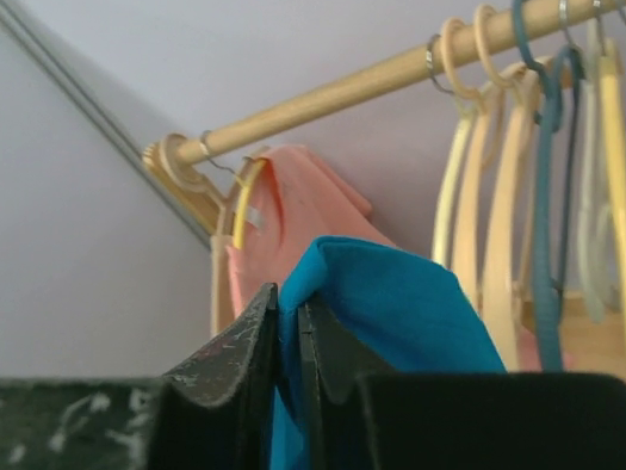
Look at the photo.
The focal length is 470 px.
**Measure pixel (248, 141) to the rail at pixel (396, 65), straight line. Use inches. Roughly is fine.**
7 in

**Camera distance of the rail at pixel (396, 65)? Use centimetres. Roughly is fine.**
39 cm

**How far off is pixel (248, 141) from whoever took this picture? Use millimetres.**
492 mm

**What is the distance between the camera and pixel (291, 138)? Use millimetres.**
818 mm

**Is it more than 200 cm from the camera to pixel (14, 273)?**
no

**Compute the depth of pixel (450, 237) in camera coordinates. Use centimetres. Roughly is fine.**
37 cm

